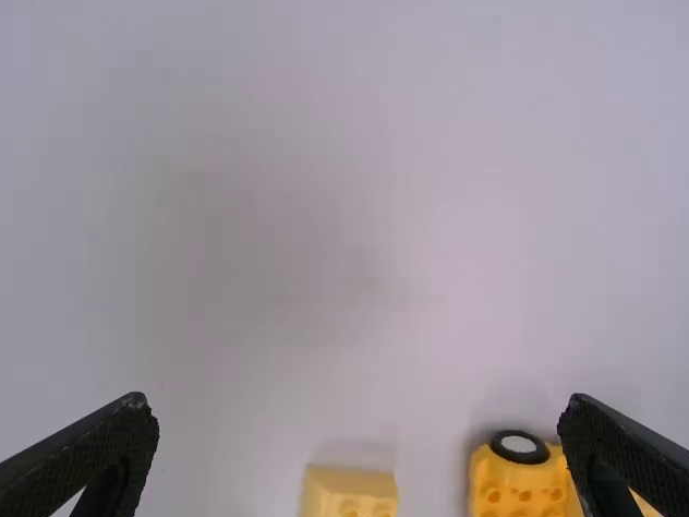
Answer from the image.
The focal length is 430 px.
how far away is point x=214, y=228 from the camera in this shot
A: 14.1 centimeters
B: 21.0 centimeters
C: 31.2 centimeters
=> B: 21.0 centimeters
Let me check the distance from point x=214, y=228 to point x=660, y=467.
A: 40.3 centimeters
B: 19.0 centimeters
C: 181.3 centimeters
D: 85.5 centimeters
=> B: 19.0 centimeters
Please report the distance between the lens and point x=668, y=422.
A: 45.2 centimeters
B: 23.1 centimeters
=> B: 23.1 centimeters
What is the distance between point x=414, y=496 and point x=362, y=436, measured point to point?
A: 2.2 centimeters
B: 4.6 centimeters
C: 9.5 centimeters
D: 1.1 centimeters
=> B: 4.6 centimeters
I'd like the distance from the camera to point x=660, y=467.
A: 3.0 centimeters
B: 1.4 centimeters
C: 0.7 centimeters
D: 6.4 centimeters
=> D: 6.4 centimeters
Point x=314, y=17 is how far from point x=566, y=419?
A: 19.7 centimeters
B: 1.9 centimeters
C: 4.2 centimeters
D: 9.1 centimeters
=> A: 19.7 centimeters
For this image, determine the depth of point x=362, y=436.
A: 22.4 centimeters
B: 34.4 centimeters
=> A: 22.4 centimeters
